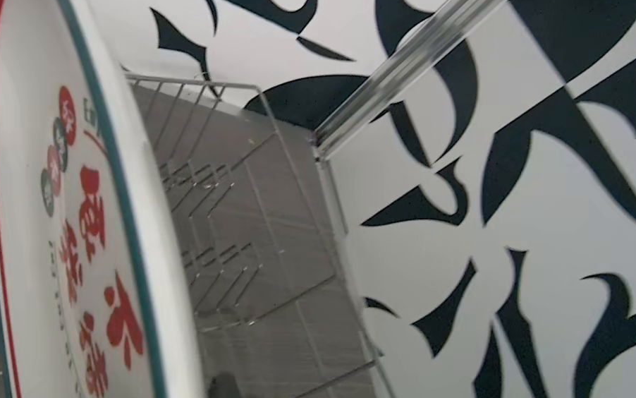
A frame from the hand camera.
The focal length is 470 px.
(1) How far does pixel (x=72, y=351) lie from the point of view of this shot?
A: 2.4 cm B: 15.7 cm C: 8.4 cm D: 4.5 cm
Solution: B
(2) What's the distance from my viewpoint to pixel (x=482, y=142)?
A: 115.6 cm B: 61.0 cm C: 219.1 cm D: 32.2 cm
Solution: B
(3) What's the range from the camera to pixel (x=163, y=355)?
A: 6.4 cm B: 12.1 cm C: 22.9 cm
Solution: A
